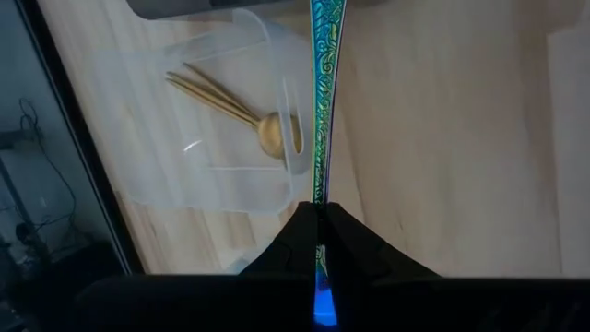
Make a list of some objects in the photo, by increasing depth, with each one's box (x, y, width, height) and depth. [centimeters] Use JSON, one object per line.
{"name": "gold spoon", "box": [166, 64, 135, 96], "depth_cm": 26.3}
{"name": "clear plastic container", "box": [94, 9, 218, 204], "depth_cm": 36.0}

